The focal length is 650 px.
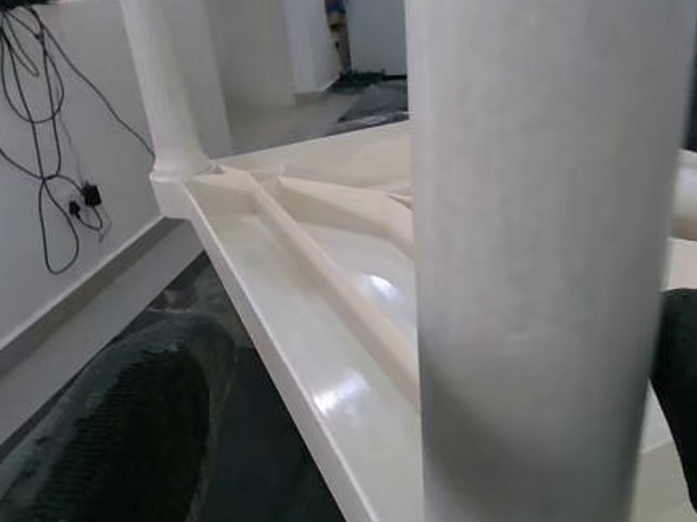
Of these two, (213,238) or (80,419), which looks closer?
(80,419)

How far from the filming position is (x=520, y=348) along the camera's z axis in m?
0.079

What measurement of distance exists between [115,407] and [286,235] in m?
0.295

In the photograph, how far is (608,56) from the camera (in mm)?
66

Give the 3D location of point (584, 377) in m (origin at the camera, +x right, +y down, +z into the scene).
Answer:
(0.029, 0.015, 0.079)

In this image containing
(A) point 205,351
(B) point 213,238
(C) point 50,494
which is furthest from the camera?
(B) point 213,238

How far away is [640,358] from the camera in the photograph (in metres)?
0.081

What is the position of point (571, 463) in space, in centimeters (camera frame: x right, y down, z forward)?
(2.9, 2.7, 8.3)

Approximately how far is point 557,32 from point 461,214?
0.023m

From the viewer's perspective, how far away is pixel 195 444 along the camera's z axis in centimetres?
8.3

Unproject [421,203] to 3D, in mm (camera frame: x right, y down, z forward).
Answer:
(10, -8, 85)

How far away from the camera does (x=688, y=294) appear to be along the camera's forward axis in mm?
88

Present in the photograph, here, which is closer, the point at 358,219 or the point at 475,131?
the point at 475,131

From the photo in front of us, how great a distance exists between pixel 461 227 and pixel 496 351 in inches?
0.64

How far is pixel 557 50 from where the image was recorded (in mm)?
66

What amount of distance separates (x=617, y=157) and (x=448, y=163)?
1.9 centimetres

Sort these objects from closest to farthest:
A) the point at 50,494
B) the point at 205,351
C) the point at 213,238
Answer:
1. the point at 50,494
2. the point at 205,351
3. the point at 213,238

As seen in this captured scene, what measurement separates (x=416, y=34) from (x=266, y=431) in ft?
0.710

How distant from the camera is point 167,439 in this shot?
7.6 centimetres

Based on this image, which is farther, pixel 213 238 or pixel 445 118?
pixel 213 238

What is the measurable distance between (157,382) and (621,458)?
0.202 ft

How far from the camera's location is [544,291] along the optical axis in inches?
2.97

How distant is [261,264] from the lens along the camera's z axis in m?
0.364
